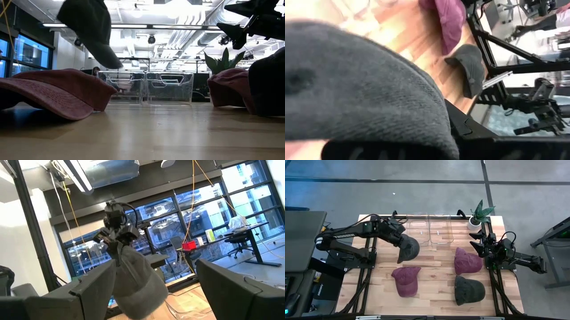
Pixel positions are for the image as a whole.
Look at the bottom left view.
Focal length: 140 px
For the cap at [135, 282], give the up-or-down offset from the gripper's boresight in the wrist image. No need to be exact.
Offset is 21 cm down.
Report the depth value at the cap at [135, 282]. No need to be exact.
I'd say 43 cm.
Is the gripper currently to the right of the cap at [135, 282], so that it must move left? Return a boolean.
true
